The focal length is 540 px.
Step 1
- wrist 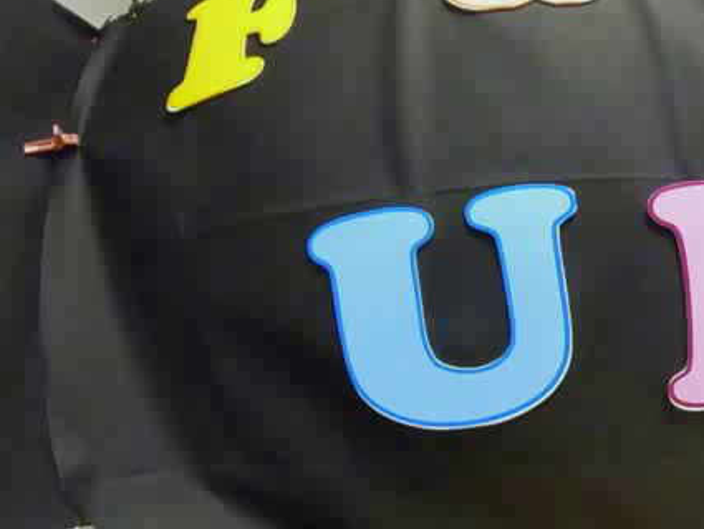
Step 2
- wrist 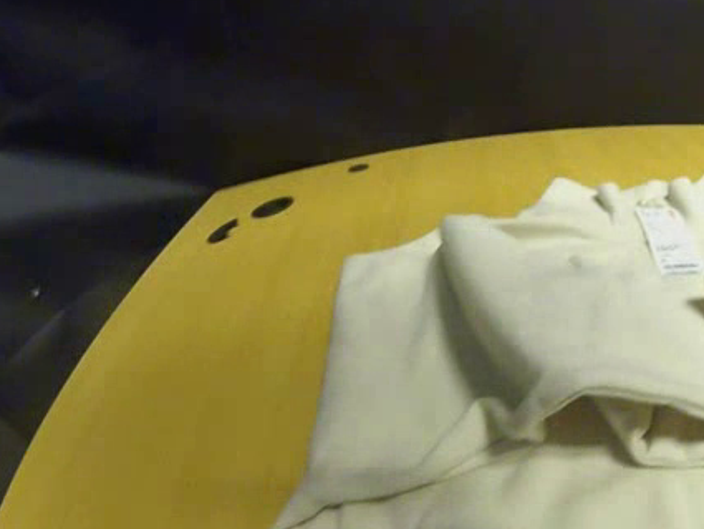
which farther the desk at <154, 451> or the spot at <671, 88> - the spot at <671, 88>
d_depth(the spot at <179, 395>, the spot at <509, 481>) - 16 cm
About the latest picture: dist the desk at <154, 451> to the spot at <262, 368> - 10 cm
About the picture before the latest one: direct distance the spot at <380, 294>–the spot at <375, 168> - 19 cm
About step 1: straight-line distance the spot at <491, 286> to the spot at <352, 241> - 19 cm
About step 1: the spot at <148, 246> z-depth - 81 cm
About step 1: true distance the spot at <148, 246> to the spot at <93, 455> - 36 cm
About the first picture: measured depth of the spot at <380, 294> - 66 cm
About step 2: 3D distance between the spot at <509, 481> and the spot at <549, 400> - 6 cm
